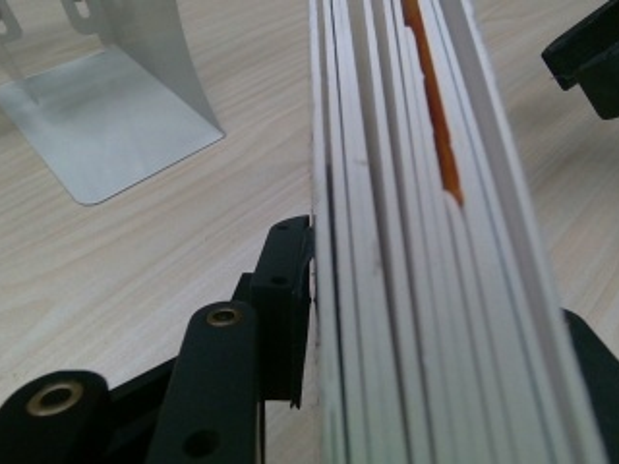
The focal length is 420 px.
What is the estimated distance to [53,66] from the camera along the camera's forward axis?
289mm

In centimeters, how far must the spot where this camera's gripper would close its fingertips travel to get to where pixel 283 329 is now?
3.6

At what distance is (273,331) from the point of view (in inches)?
3.36

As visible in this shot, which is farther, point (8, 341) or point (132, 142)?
point (132, 142)

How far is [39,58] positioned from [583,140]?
0.359 meters

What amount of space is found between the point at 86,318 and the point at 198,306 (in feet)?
0.146

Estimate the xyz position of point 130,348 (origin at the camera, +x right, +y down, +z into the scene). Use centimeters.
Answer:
(-6.9, 4.5, 16.5)

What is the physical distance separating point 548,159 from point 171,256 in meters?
0.209

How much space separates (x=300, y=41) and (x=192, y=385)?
300mm

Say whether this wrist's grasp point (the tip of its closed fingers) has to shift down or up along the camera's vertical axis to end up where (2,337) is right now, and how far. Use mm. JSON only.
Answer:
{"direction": "down", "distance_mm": 34}

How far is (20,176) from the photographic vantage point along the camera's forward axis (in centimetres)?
22.4

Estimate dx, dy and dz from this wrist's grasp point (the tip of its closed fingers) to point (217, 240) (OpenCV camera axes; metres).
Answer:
(-0.057, -0.003, 0.085)

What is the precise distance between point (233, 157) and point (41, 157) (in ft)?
0.338

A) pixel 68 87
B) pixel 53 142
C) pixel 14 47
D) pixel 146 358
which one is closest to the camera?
pixel 146 358

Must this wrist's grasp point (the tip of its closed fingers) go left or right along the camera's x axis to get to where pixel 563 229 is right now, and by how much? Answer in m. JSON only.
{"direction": "right", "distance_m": 0.111}

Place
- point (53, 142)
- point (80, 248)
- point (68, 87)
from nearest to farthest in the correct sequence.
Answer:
point (80, 248) → point (53, 142) → point (68, 87)

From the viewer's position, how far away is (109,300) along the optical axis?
0.179m

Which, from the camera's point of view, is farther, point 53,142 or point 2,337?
point 53,142

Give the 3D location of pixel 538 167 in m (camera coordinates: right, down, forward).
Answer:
(0.128, -0.036, 0.228)

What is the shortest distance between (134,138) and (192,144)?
34mm

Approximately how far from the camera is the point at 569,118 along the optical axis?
25.5cm

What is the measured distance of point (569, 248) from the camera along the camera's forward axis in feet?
0.634

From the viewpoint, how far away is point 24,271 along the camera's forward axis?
0.616ft

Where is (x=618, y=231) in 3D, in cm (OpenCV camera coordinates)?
(15.3, 0.0, 20.0)

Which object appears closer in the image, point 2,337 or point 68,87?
point 2,337

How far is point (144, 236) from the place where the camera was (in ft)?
0.653

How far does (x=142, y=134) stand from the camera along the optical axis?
0.799ft
